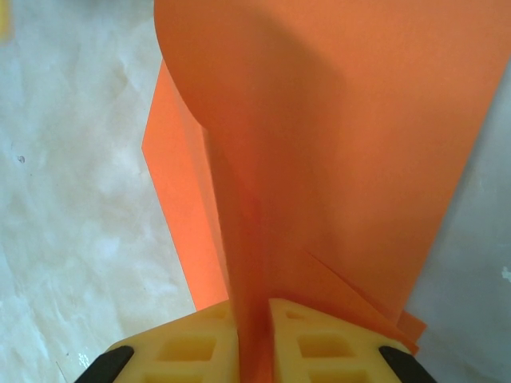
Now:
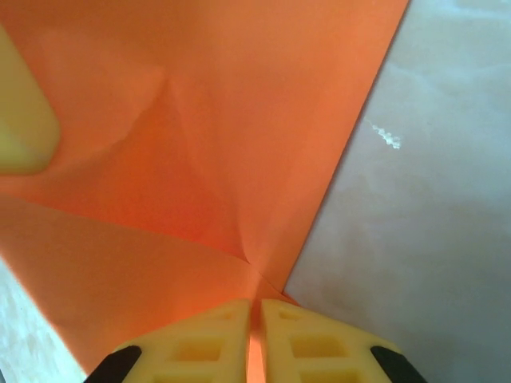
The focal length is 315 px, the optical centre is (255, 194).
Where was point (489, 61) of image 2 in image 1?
out of view
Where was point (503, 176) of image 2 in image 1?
out of view
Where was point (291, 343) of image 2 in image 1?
on the gripper
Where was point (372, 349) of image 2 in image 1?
on the gripper
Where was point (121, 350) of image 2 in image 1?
on the gripper
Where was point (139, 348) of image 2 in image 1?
on the gripper
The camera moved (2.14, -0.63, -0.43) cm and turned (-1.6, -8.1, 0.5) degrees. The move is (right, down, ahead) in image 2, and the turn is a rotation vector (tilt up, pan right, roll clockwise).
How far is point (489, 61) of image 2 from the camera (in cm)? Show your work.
In image 1: out of view, so can't triangulate
Depth by eye ≈ 6.1 cm
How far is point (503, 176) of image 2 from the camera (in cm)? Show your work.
In image 1: out of view, so can't triangulate
Depth by eye ≈ 6.1 cm
